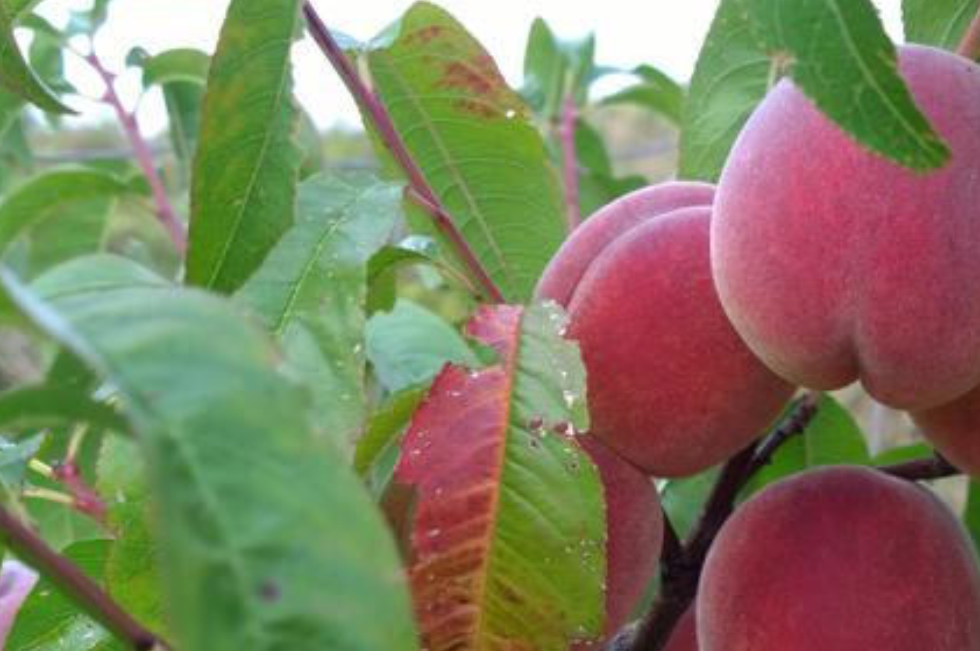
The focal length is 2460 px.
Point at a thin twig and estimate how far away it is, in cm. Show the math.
Position in the image: (396, 149)
Opposite edges: (301, 1), (496, 301)
Apparent span = √((496 − 301)² + (301 − 1)²) = 358 px
Real span ≈ 7.8 cm
Distance = focal length × real span ÷ apparent span = 2460 × 7.8 ÷ 358 = 53.6 cm
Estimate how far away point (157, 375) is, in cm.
31.3
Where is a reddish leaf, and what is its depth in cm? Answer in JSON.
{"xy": [501, 517], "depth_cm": 44.0}
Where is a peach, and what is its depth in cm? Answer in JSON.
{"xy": [888, 240], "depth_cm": 46.6}
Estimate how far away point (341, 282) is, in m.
0.466
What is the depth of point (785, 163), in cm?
47.2
